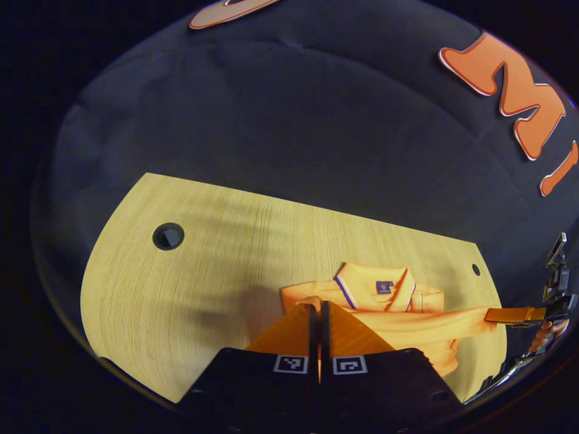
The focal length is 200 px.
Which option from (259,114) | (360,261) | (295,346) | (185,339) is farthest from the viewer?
(360,261)

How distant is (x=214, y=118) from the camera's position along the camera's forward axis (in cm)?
24.6

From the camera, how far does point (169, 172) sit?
0.344 meters

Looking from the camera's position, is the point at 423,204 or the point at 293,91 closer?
the point at 293,91

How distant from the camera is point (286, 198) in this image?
1.307ft

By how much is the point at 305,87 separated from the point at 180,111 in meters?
0.197

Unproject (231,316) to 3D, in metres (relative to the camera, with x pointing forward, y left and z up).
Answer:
(0.222, 0.085, -0.151)

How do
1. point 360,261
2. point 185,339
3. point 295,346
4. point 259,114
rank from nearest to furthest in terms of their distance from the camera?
point 295,346, point 185,339, point 259,114, point 360,261

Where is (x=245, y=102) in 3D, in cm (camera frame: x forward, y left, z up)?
(22.4, 6.9, 18.2)

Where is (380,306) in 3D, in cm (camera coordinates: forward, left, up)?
(27.0, -14.9, -17.5)

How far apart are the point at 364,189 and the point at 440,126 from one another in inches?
8.05

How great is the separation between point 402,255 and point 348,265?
17.0 centimetres

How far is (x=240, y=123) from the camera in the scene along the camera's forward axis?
0.256m

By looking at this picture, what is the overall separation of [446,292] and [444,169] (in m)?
0.336

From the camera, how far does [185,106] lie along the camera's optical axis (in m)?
0.220

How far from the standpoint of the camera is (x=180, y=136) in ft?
0.883

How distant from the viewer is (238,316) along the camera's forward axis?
0.225 m

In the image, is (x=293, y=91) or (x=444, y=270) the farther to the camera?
(x=444, y=270)

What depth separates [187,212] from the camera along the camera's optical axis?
0.321 m

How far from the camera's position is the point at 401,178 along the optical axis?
0.318m

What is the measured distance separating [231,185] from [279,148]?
0.453 ft

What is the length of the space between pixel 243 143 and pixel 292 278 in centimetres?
25.6

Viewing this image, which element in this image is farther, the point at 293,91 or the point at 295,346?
the point at 293,91
